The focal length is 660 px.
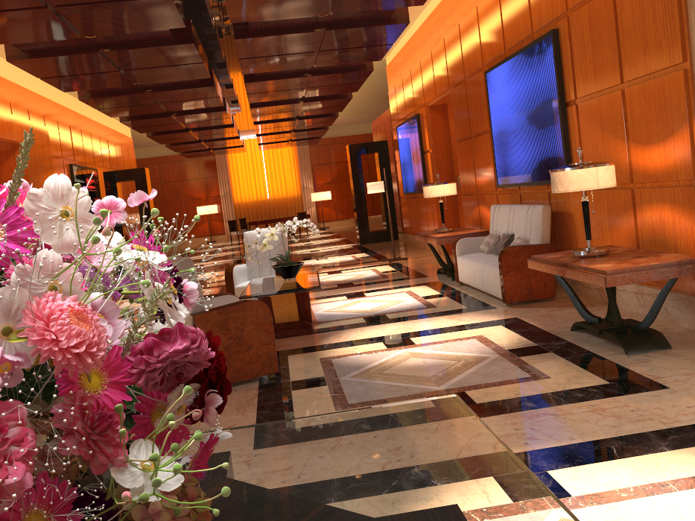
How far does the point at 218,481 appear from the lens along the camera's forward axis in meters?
1.30

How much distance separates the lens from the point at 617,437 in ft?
10.3

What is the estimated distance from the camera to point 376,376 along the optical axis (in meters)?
4.59

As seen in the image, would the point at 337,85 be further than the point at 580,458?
Yes

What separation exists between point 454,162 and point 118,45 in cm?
599

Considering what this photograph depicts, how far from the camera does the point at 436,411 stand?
61.1 inches

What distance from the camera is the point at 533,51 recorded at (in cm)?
662

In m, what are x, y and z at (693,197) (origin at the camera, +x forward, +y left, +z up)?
(4.54, -2.38, 0.43)

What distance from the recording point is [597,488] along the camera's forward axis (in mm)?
2664

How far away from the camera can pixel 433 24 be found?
1037cm

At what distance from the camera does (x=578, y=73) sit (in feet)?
19.3

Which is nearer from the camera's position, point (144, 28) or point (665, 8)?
point (665, 8)

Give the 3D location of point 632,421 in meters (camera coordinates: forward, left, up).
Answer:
(3.29, -1.40, -0.79)

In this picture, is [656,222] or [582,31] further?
[582,31]

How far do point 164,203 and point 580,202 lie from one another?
2304 cm

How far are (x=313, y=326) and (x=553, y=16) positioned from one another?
12.4 feet

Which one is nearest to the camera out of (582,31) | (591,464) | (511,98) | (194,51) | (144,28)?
(591,464)

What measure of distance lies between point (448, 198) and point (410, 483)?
10653 millimetres

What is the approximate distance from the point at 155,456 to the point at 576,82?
19.8 feet

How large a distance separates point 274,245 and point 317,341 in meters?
2.39

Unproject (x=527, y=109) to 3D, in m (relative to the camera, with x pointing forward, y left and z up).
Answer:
(6.97, -1.92, 1.61)

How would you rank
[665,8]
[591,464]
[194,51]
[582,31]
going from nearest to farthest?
[591,464]
[665,8]
[582,31]
[194,51]

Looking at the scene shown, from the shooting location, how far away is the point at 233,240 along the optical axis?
26485 mm
